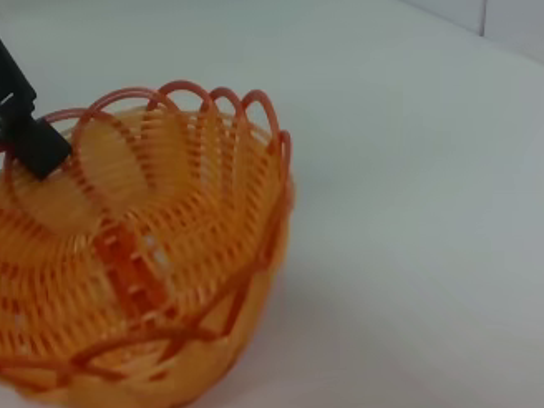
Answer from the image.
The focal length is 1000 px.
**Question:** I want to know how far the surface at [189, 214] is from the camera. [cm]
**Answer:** 40.7 centimetres

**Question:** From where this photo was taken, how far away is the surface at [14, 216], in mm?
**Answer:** 397 millimetres

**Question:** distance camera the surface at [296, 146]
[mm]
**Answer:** 524 millimetres

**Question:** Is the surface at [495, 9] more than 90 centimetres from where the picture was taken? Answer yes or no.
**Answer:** no

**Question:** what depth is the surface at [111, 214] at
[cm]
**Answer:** 40.9 centimetres

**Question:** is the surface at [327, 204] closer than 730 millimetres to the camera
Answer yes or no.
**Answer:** yes

